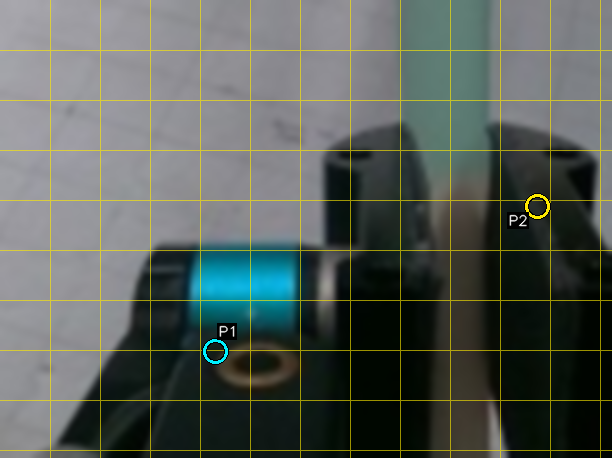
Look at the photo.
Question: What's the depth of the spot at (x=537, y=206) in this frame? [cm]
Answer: 8.4 centimetres

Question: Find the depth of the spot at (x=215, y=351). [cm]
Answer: 6.8 centimetres

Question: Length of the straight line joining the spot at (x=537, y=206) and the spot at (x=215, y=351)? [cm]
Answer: 3.2 centimetres

